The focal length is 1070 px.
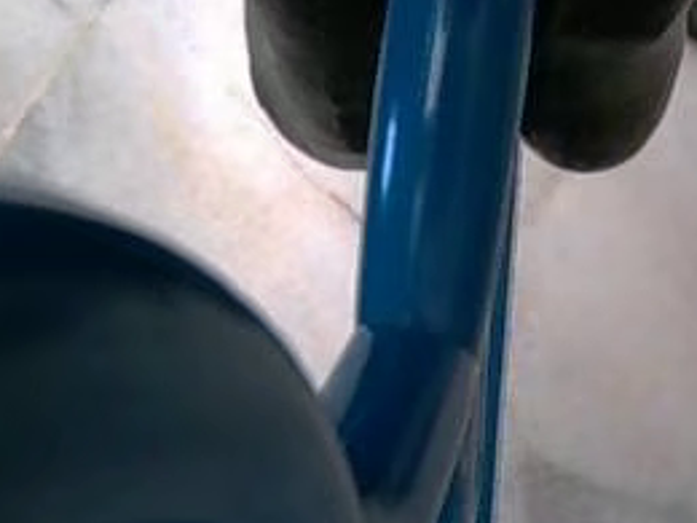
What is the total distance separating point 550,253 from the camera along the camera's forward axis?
61.0 centimetres

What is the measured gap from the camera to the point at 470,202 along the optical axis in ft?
0.219

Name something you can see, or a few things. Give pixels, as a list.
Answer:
- blue hanger (440, 248)

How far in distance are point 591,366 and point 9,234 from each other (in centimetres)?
58.1

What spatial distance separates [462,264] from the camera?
0.068 meters

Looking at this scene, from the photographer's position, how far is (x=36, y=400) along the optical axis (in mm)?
52

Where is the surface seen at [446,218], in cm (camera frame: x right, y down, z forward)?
(0.6, -0.3, 6.7)

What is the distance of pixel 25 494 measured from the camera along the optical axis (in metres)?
0.053

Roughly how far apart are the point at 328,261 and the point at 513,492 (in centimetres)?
17.6

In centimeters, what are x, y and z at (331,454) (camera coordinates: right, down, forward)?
(-0.1, 1.2, 6.9)

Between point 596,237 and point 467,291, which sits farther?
point 596,237

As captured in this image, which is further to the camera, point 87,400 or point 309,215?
point 309,215

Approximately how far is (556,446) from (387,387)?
0.573m

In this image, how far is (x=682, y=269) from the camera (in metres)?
0.599

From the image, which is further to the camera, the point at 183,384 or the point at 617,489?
the point at 617,489

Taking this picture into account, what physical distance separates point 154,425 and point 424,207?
2.1cm

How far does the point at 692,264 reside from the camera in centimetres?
59.7

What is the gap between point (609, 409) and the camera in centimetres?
61.4
